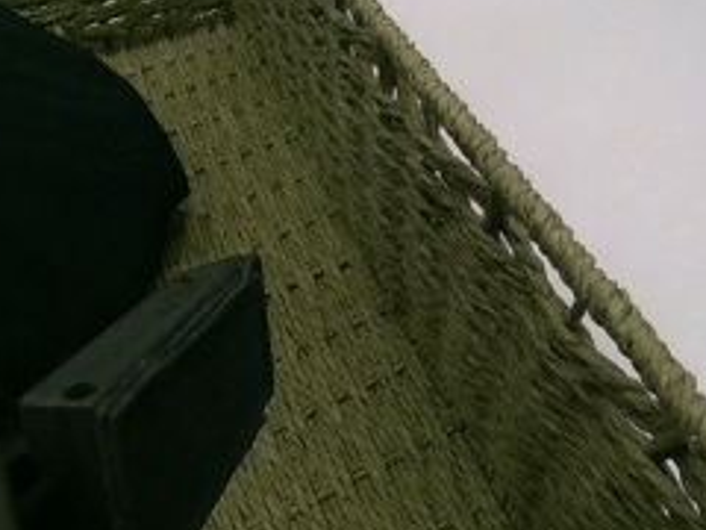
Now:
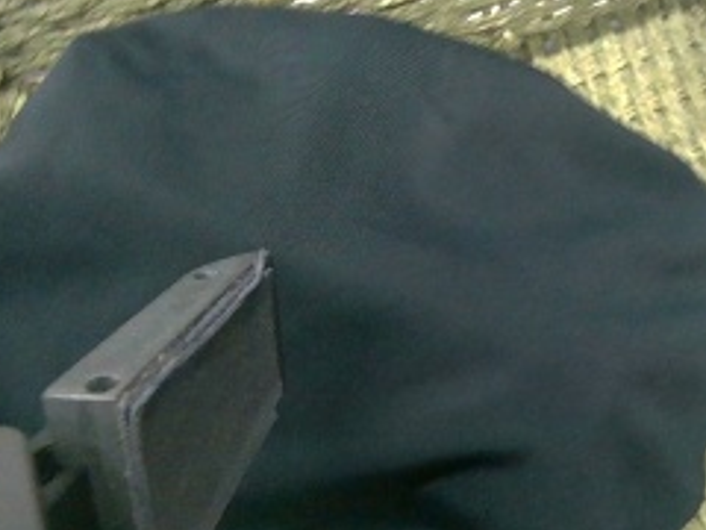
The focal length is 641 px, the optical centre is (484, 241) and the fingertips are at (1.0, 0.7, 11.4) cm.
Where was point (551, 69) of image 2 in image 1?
[109, 63]
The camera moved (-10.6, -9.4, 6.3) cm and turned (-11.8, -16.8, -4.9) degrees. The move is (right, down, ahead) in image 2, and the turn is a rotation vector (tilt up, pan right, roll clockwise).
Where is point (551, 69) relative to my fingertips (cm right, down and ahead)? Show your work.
Same point in image 1: (109, 63)
Lens distortion: small
With the camera's turn undone = (109, 63) rotated by (11.8, 16.8, 4.9) degrees = (331, -83)
Parallax in x = 331 - 551 = -220 px
Pixels from centre = 331 - 484 = -153 px
Depth = (focal length * move right - pixels from centre * move ahead) / parallax = (641 * (-10.6) - (-153) * 6.3) / (-220) = (-6794.6 - (-963.9)) / (-220) = -5830.7 / (-220) = 26.5 cm
Right of the camera = (x - centre x) * depth / focal length = (551 - 484) * 26.5 / 641 = 2.8 cm
Down from the camera = (y - centre y) * depth / focal length = (69 - 241) * 26.5 / 641 = -7.1 cm
Offset = (right, down, depth) - fingertips = (2.8, -7.1, 26.5) - (1.0, 0.7, 11.4) = (1.8, -7.8, 15.1) cm
Would the fingertips close on that exact spot? no
